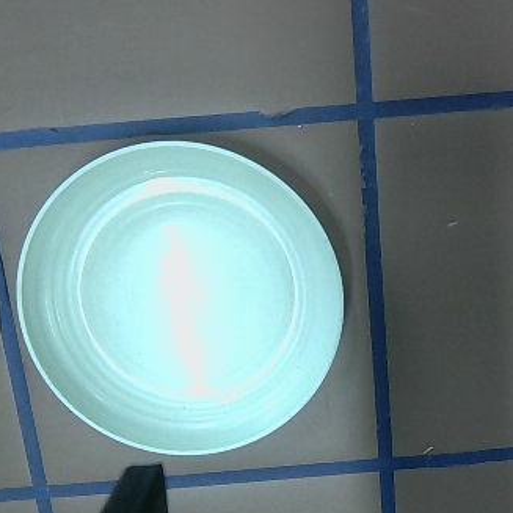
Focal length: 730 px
> Measure the sideways offset of the plate at (181, 284) from the jaws. Answer in a sentence.
Relative to the jaws, the side-to-side position of the plate at (181, 284) is 115 mm left.
> What depth would a depth sensor at the camera report for the plate at (181, 284)? Answer in a sentence.
The plate at (181, 284) is at a depth of 462 mm.
